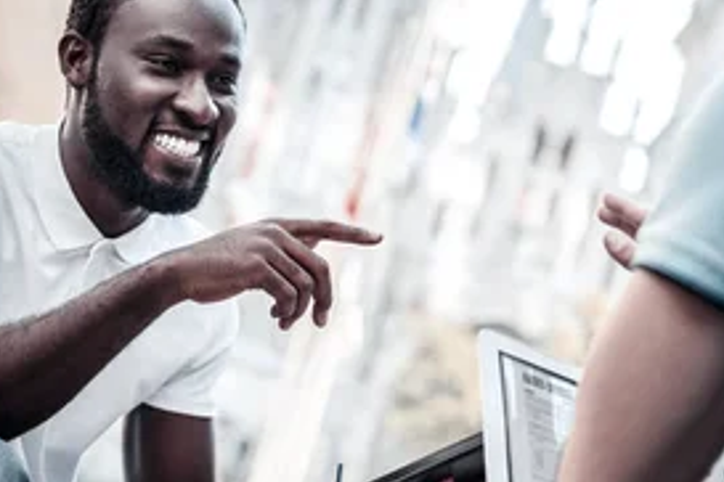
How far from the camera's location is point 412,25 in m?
53.7

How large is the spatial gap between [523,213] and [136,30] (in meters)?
55.0

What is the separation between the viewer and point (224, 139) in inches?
103

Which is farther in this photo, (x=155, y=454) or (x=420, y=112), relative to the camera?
(x=420, y=112)

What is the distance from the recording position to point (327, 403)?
4939 centimetres

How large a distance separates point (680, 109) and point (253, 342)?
55.5ft

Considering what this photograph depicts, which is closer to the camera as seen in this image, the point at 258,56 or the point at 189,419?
the point at 189,419

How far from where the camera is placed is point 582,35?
63.3 metres

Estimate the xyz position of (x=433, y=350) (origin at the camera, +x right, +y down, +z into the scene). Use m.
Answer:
(1.87, 2.88, 49.74)

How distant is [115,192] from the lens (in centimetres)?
247

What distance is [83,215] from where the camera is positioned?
2407mm

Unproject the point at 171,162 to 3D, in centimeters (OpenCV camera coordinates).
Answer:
(-25, -10, 250)

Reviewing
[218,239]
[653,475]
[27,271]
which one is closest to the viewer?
[653,475]

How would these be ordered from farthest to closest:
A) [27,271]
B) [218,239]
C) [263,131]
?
1. [263,131]
2. [27,271]
3. [218,239]

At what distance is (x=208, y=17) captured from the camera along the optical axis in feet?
8.52

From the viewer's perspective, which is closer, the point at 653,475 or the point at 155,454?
the point at 653,475

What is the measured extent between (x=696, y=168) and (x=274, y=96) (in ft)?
171

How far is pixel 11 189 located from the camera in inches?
92.4

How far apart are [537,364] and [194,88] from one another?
0.93 meters

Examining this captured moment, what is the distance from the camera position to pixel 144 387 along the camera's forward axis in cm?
245

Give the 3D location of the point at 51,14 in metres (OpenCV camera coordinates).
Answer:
(-1.38, -1.01, 8.60)

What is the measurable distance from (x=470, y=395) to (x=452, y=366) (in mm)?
3324

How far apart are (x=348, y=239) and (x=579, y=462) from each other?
79cm
